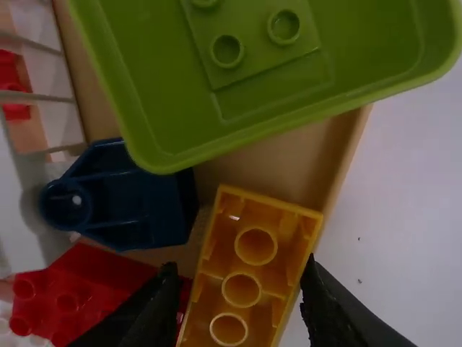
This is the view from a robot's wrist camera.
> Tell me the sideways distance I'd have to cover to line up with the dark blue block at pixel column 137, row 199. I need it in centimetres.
Left: 2.9 centimetres
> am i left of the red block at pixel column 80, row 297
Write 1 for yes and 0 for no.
0
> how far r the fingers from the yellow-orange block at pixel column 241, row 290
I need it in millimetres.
Around 4 millimetres
